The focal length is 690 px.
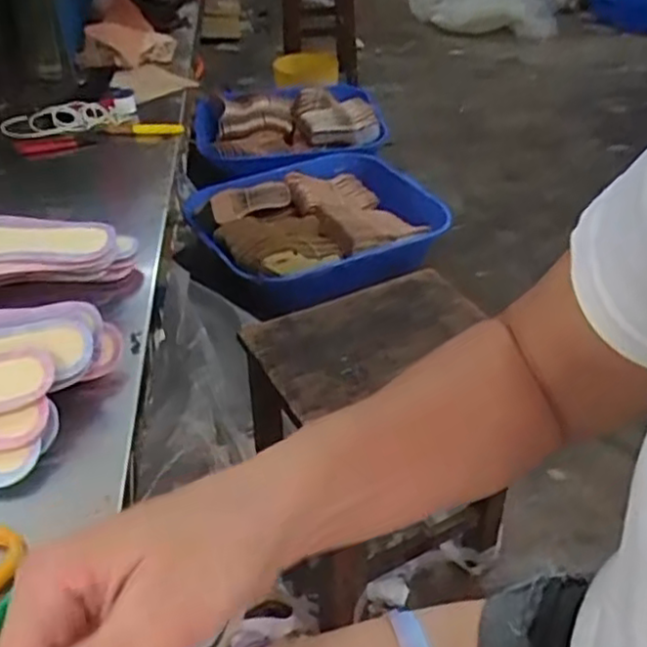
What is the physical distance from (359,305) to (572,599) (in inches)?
22.36

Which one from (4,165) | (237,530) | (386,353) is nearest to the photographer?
(237,530)

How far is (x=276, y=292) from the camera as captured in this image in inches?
60.21

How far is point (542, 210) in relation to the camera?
1920 mm

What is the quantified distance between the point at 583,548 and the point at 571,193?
46.12 inches

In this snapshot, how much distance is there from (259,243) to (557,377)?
1288 mm

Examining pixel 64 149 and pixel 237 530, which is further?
pixel 64 149

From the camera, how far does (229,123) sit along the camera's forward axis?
2.036 metres

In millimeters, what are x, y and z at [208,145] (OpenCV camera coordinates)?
(-318, -493, 1915)

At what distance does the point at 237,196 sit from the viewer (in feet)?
5.660

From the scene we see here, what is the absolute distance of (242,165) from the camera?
1.898 metres

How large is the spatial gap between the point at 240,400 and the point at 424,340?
1.910ft

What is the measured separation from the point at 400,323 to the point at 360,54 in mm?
2050

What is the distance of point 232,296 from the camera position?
4.886ft

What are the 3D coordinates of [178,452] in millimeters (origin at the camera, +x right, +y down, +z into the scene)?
(-238, 211, 1138)

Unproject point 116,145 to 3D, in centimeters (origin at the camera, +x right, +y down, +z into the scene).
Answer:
(-24.0, -20.7, 80.5)

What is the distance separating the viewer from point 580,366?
35.2 cm

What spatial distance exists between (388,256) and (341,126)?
1.795 feet

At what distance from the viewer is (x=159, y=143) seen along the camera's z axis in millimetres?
815

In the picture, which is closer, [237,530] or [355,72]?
[237,530]

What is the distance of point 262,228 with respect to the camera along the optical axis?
166.5 cm

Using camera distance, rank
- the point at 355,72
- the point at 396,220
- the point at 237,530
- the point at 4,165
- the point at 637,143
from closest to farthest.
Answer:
the point at 237,530
the point at 4,165
the point at 396,220
the point at 637,143
the point at 355,72

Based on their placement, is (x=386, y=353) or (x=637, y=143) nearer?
(x=386, y=353)
